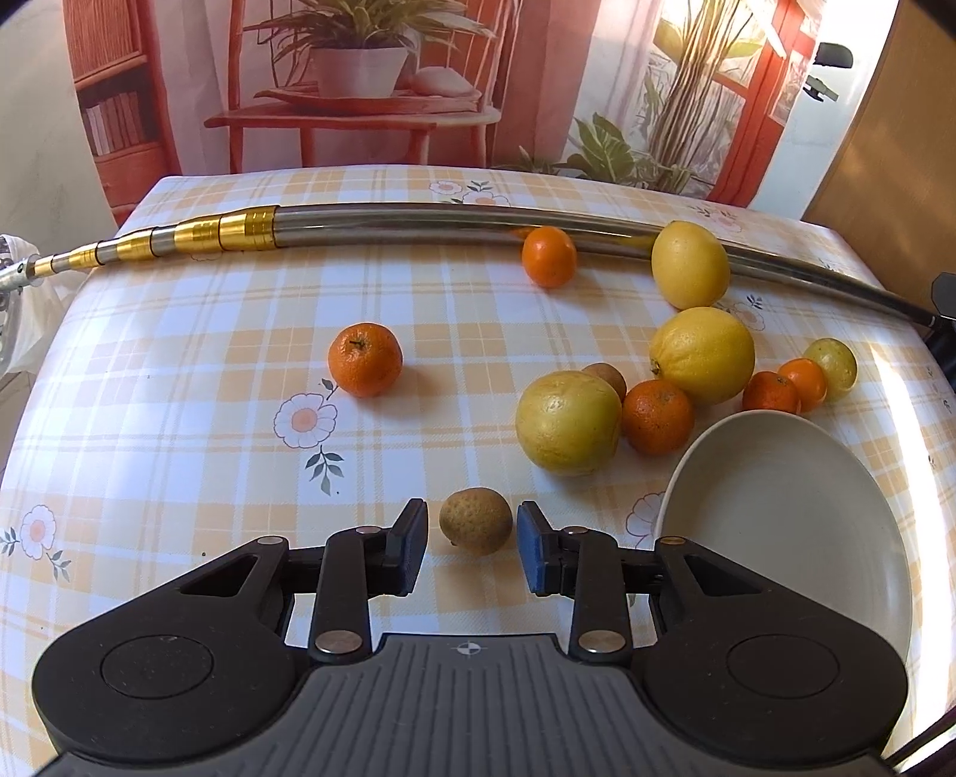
Q: Does nudging the pale yellow fruit near (702, 349) on its left side, as the camera sees it, move it farther or closer, relative to the kiwi near (476, 516)?
1: closer
2: farther
A: 2: farther
Q: As a diptych made by cutting this image in two, which panel omits the part of the white plate near (765, 489), left or right?
1: left
2: right
A: 1: left
Q: After a left-right flip of the image, is the kiwi near (476, 516) to the right or left of the pale yellow fruit near (702, 349)?
1: right
2: left
A: 1: right
